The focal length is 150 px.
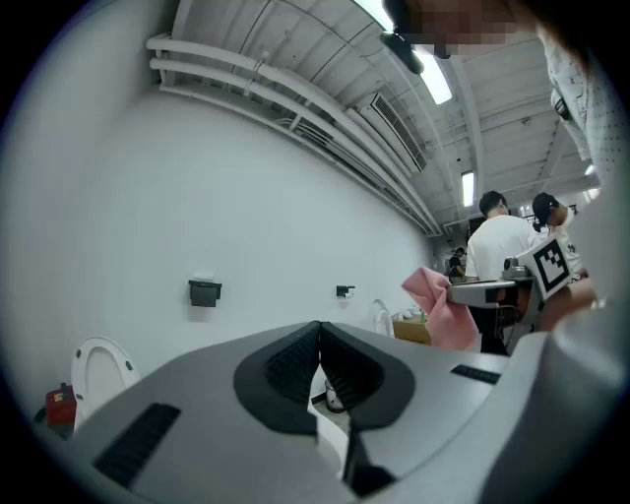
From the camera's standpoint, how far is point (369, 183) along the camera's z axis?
1.954 metres

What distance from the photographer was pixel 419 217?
277.3cm

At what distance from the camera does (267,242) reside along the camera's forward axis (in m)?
1.032

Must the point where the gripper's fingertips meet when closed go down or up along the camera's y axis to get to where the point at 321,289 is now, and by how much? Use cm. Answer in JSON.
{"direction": "down", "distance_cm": 28.2}

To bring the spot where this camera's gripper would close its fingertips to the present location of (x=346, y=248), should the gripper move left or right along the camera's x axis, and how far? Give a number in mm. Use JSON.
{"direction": "right", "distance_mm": 309}

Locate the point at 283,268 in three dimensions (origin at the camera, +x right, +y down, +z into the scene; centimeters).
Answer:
(-24.1, 13.0, 107.6)

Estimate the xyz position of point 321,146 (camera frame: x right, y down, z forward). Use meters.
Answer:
(0.054, -1.195, 1.492)

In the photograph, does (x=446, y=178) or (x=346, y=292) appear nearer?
(x=346, y=292)

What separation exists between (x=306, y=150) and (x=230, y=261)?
1.385 meters

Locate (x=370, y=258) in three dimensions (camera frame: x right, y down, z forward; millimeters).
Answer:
(666, 96, 1770)

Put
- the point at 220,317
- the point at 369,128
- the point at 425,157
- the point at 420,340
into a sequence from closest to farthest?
the point at 220,317 < the point at 369,128 < the point at 420,340 < the point at 425,157

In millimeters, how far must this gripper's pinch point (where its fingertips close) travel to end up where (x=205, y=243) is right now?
967

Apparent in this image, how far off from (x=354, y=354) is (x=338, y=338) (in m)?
0.017

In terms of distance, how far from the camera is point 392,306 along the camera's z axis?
192.9 cm

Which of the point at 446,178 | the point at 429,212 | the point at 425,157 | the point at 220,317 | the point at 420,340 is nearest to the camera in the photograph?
the point at 220,317

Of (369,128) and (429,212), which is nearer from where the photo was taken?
(369,128)

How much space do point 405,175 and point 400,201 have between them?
78.8cm

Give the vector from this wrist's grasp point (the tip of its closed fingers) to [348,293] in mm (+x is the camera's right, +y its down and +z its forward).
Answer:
(289, 345, 1210)

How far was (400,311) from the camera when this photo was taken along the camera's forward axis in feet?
6.765

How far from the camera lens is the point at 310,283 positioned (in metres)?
1.190

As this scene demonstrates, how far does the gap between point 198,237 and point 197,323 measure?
50.9 cm

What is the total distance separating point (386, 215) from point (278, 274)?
2038mm

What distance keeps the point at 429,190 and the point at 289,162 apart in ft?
8.677

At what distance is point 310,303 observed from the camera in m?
1.156

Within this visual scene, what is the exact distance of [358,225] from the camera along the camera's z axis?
173.5 cm

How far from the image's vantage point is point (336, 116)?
1059mm

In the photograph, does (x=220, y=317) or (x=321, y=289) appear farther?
(x=321, y=289)
